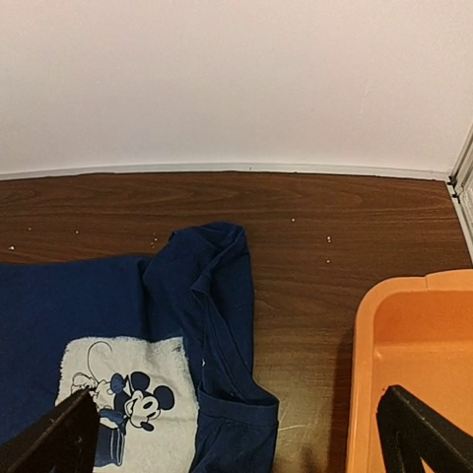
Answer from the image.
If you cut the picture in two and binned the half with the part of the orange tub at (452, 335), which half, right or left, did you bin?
Right.
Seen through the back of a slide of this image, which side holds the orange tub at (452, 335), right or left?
Left.
